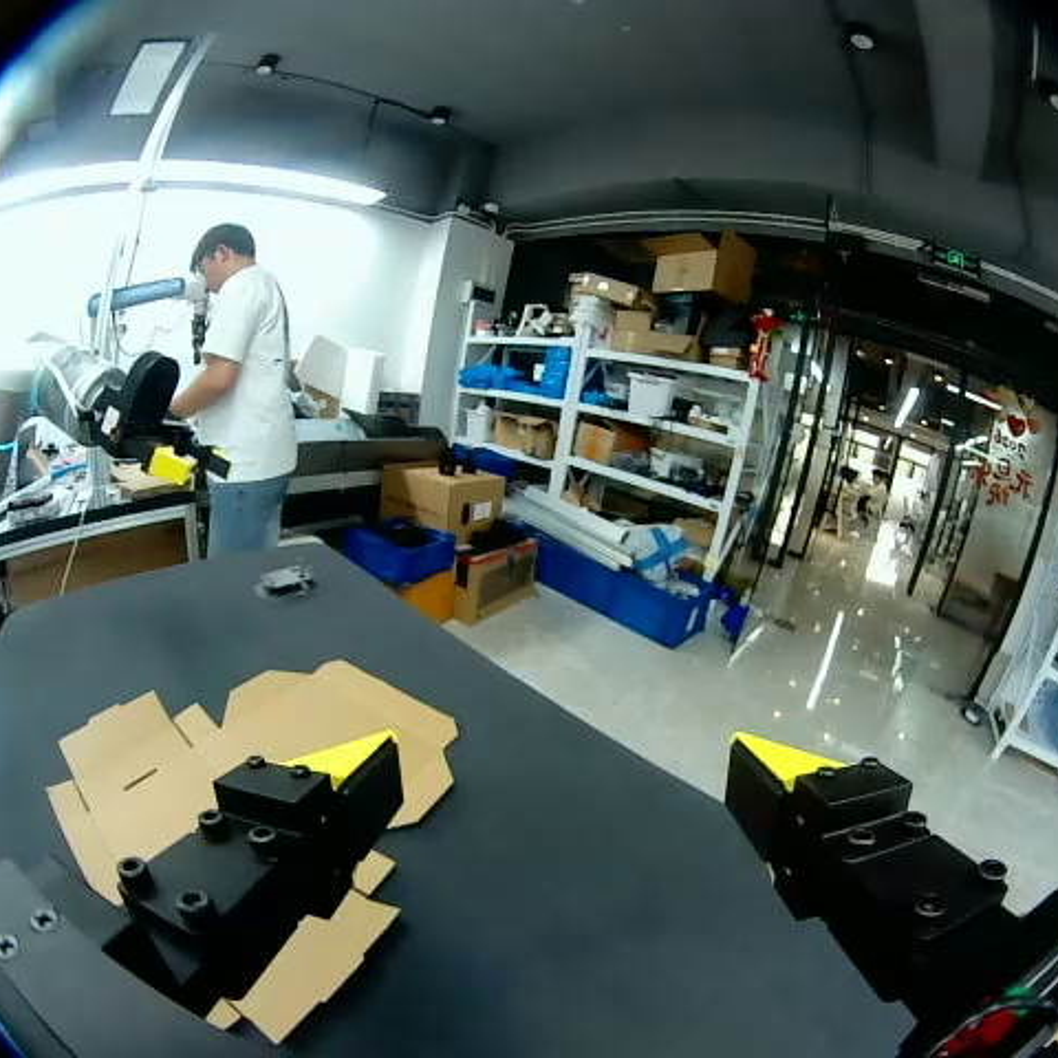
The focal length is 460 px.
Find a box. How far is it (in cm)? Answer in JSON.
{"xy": [459, 505], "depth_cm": 208.9}
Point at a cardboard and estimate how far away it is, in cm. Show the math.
Pixel: (596, 441)
Endpoints: (576, 443), (651, 443)
Span in pixels = 651 - 576 = 75 px
True span ≈ 47.8 cm
Depth = focal length · true span / span in pixels = 460 · 47.8 / 75 = 293.2 cm
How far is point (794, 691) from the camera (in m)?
2.024
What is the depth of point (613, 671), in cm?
200.8
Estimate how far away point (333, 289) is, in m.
2.628
